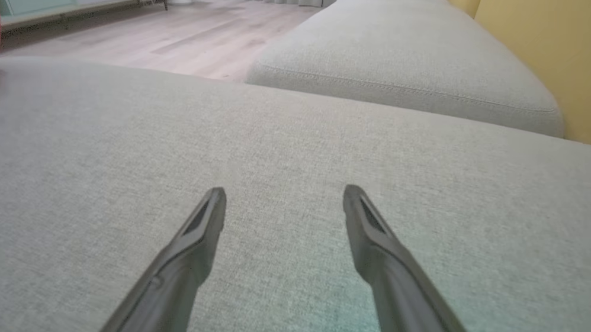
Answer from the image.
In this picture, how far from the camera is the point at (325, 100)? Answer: About 0.314 m.
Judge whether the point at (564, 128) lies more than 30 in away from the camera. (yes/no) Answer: No.
